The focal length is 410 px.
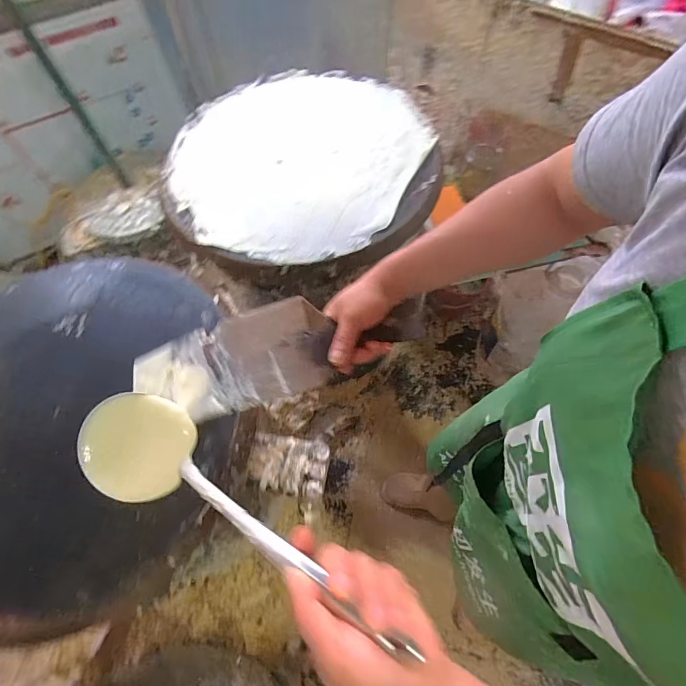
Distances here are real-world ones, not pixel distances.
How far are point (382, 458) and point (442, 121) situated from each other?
1.075 meters

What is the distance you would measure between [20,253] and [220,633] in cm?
169.4

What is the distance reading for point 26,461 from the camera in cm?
64.2

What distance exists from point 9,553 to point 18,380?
11.37 inches

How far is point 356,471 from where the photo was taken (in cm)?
138.0

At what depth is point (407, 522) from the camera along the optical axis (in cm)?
130.2

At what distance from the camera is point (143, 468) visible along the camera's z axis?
1.392ft

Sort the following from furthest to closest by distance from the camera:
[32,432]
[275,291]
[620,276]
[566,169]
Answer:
[275,291] > [32,432] > [566,169] > [620,276]

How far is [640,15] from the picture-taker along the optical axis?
1616 mm

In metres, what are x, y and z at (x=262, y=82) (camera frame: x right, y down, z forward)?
(-0.219, -0.699, 1.081)

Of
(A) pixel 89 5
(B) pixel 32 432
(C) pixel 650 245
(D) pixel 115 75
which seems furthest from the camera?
(D) pixel 115 75

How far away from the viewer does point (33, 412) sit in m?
0.691

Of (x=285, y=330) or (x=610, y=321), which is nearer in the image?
(x=610, y=321)

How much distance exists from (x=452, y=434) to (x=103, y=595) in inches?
23.36

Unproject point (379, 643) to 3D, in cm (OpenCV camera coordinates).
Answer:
(2.4, 20.2, 27.4)

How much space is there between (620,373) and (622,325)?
27 mm

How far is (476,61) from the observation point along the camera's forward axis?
3.352ft

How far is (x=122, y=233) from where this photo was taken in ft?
4.613

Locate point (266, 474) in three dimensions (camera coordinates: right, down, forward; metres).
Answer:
(-0.130, 0.221, 0.681)

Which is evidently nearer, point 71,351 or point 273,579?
point 71,351

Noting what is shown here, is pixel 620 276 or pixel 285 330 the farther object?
pixel 285 330

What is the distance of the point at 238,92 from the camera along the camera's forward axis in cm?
109.6

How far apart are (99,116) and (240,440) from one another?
141.2 cm
